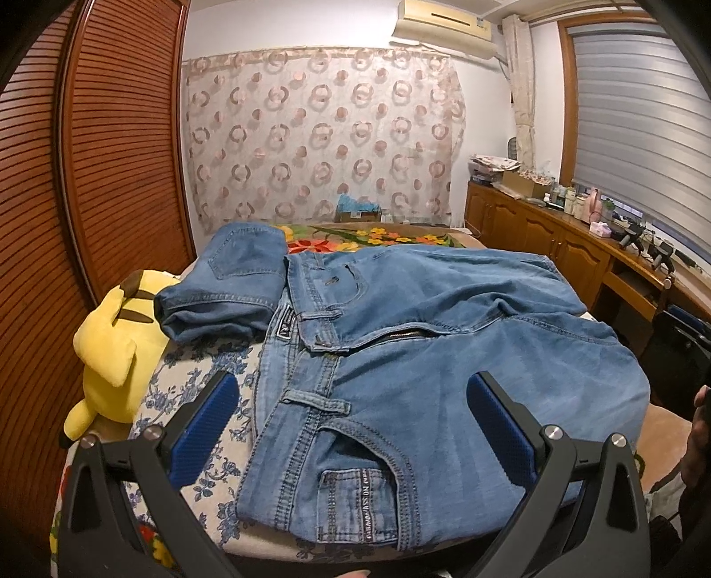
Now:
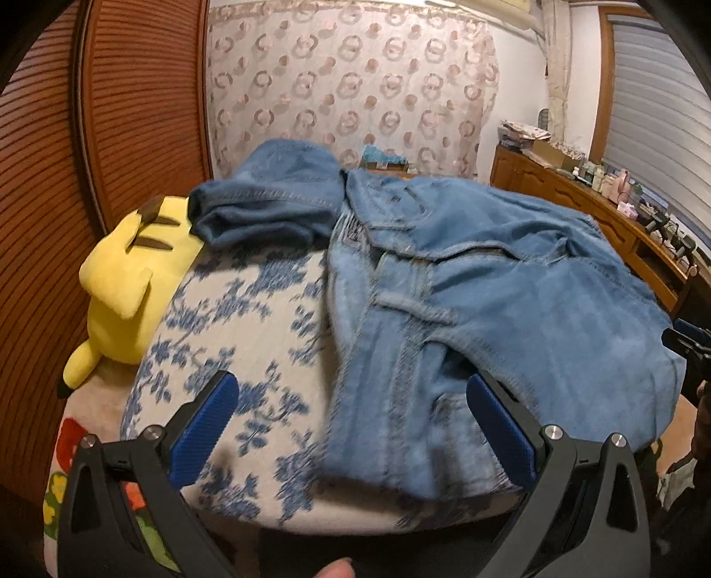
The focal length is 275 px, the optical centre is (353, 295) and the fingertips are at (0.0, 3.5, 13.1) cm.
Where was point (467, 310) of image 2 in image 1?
[363, 399]
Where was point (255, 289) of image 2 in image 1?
[209, 378]
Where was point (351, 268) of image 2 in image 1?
[276, 364]
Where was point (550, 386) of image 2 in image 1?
[435, 462]
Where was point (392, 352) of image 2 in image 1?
[291, 437]
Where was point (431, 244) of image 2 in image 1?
[354, 330]
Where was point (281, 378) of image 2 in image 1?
[223, 450]
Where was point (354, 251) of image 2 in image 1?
[284, 344]
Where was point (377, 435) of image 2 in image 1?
[272, 495]
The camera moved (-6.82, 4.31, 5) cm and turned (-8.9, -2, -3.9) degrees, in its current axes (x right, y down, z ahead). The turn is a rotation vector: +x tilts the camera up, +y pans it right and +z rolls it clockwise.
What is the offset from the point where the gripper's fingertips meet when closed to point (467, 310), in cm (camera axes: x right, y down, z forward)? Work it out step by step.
Match in image 1: (363, 399)
Lens distortion: too large to triangulate
Depth ≈ 18.0 cm
Right of the camera ≈ 7.9 cm
Down from the camera ≈ 1.0 cm
Offset = (right, down, depth) − fingertips = (7.9, 1.0, 18.0) − (0.0, 3.5, 13.1) = (7.9, -2.5, 4.9) cm
Between the fingers? no
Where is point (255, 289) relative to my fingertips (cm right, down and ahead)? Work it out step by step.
Match in image 1: (209, 378)
Lens distortion: too large to triangulate
Depth ≈ 21.7 cm
Right of the camera ≈ -8.1 cm
Down from the camera ≈ -0.5 cm
Offset = (right, down, depth) − fingertips = (-8.1, -0.5, 21.7) − (0.0, 3.5, 13.1) = (-8.1, -4.0, 8.6) cm
Between the fingers? no
